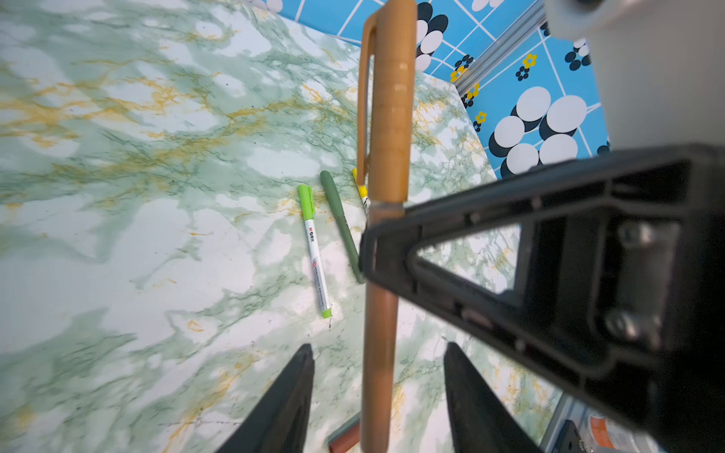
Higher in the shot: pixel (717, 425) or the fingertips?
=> the fingertips
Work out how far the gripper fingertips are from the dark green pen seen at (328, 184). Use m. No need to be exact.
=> 0.24
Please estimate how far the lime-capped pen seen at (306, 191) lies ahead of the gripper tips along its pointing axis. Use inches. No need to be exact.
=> 8
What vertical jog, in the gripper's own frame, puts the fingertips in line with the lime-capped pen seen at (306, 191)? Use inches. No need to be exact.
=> 1 down
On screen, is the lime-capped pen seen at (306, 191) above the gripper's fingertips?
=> yes
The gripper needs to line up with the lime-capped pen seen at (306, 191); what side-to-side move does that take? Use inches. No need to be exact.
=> 3 left
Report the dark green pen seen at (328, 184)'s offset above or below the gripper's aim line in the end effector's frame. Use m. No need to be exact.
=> 0.03 down
